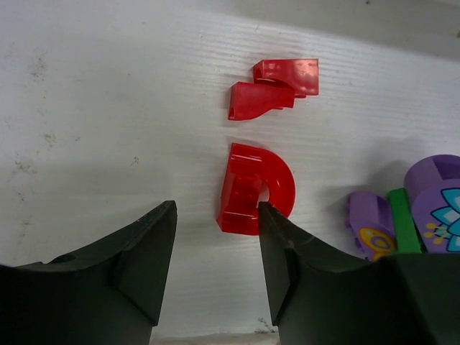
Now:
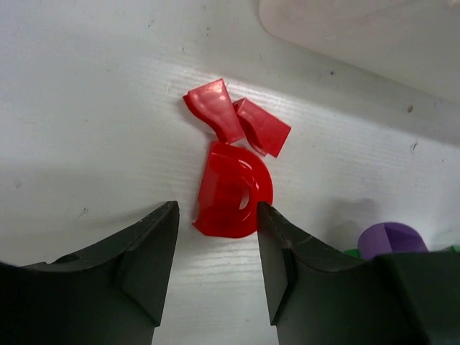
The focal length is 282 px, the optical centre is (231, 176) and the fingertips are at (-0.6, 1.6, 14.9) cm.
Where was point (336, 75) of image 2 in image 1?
[372, 4]
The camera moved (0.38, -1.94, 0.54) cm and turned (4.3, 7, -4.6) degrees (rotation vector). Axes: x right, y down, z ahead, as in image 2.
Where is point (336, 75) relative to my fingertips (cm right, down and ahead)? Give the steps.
In image 1: (372, 4)
Lens distortion: small
Corrected for the turn = (372, 4) rotated by (-4.3, -7, 4.6) degrees = (338, 49)
Shift in y = 49 - 75 = -26 px
Pixels from centre = 49 - 176 = -127 px
Depth = (focal length * move down - pixels from centre * move ahead) / shift = (282 * (-1.94) - (-127) * 0.54) / (-26) = (-547.08 - (-68.58)) / (-26) = -478.5 / (-26) = 18.4 cm
Right of the camera = (x - centre x) * depth / focal length = (336 - 231) * 18.4 / 282 = 6.9 cm
Down from the camera = (y - centre y) * depth / focal length = (75 - 176) * 18.4 / 282 = -6.6 cm
From the fingertips = (right, down, depth) - fingertips = (6.9, -6.6, 18.4) - (-0.6, 1.6, 14.9) = (7.5, -8.2, 3.5) cm
Would closing now pinch that exact spot? no
